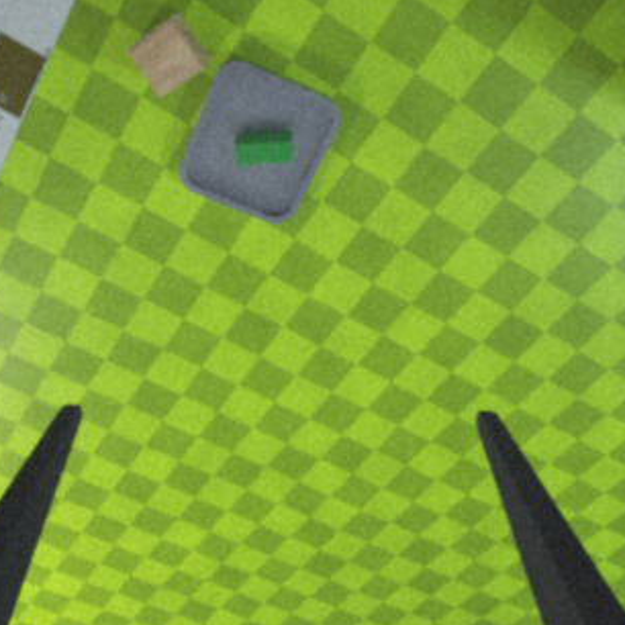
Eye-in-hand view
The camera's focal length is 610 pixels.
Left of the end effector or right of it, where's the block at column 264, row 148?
left

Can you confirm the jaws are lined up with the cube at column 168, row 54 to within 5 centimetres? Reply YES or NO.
NO

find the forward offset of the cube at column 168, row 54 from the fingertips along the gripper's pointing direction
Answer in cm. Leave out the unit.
28.4

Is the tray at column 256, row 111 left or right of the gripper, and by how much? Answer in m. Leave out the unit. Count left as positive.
0.017

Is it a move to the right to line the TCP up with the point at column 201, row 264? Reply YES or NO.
NO

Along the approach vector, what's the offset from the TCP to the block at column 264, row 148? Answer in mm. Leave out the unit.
298

